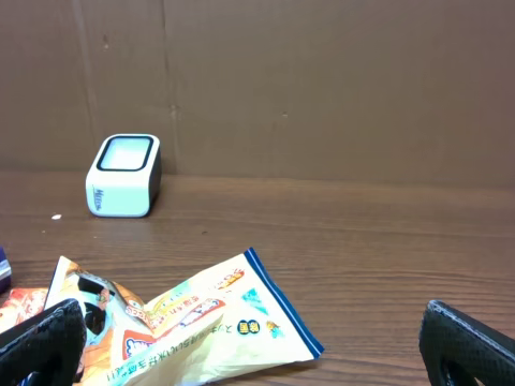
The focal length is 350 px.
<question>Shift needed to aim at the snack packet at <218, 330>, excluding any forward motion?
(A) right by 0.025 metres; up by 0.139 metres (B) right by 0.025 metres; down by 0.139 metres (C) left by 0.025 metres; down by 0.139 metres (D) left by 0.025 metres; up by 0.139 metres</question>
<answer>(C)</answer>
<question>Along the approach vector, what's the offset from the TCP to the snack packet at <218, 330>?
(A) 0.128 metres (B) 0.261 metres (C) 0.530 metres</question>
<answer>(A)</answer>
